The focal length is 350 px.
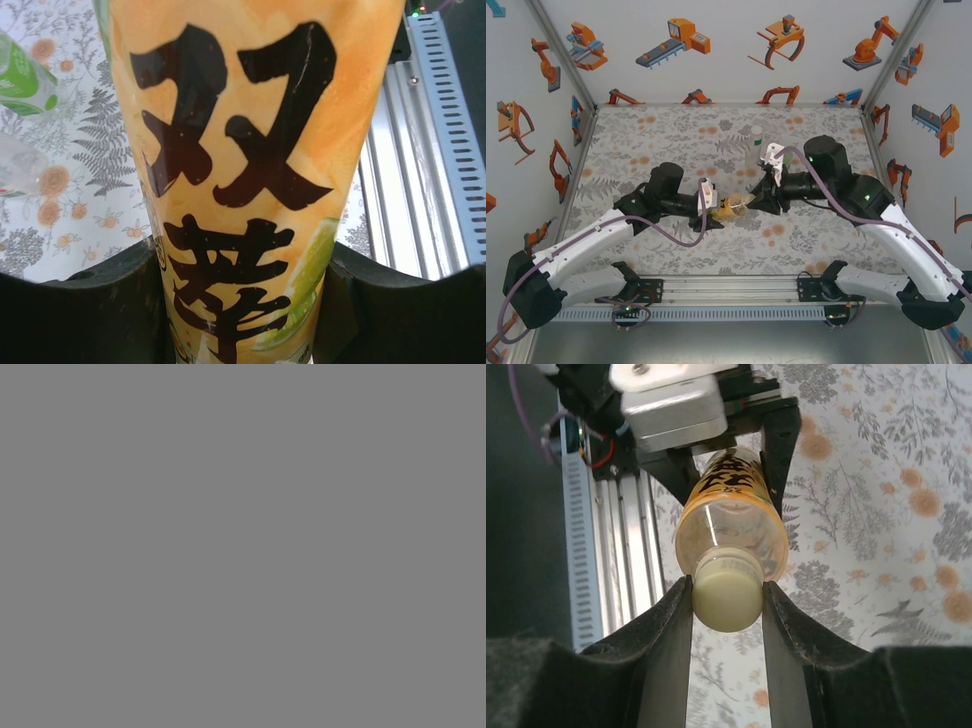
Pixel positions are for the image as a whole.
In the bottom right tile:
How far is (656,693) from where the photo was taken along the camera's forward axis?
0.248 feet

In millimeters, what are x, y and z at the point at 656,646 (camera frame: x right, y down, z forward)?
(-16, 22, 78)

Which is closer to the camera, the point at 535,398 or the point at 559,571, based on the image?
the point at 559,571

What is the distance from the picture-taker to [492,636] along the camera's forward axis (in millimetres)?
476

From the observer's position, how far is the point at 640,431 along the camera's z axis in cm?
15.0

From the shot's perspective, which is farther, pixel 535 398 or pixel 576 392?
pixel 535 398

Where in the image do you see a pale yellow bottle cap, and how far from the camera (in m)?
(728, 600), 0.138 m

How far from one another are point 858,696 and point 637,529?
1.583 feet

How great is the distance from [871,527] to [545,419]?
1.775ft

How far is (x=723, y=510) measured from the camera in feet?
0.558

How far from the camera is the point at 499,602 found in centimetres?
48.9

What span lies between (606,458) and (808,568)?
33.7 cm

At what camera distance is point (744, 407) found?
0.197m

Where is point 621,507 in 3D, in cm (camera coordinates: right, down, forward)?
(-16.0, -5.8, 52.1)

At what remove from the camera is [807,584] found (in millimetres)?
464

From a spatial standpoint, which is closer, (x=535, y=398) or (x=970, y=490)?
(x=970, y=490)

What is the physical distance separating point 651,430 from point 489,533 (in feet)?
1.614

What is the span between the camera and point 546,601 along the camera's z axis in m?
0.484
